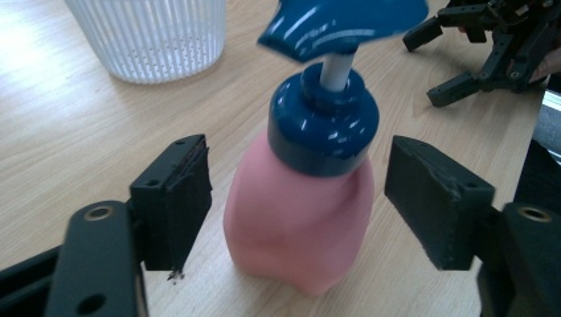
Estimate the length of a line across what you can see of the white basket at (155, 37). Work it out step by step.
Real size ≈ 11.6 cm
Edge pixels: (89, 41), (222, 41)
Size in pixels = 222 − 89 = 133 px
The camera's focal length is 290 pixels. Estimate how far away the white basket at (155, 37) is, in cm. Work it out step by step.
Distance from the camera = focal length × real size ÷ size in pixels = 290 × 11.6 ÷ 133 = 25.3 cm
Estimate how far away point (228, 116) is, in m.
0.263
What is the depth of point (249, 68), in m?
0.307
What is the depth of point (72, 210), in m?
0.200
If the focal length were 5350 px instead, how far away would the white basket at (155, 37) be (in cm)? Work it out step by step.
Distance from the camera = focal length × real size ÷ size in pixels = 5350 × 11.6 ÷ 133 = 466.6 cm
